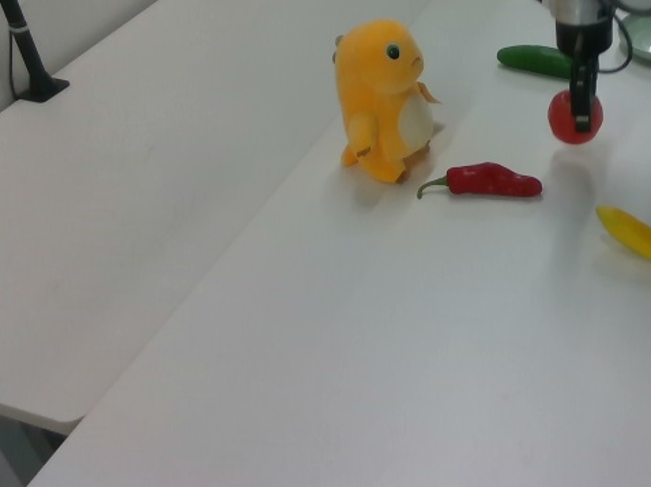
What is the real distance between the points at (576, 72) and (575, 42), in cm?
4.4
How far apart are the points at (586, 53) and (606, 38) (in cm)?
3.2
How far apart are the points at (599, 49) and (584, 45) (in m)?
0.022
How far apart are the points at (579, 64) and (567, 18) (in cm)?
7.3
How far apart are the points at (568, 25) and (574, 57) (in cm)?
4.4
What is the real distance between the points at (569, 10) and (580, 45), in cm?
5.6
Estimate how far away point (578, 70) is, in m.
1.111
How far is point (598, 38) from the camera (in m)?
1.083
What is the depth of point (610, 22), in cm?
108.5
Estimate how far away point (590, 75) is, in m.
1.112
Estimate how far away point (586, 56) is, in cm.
109.8
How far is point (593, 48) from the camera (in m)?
1.090
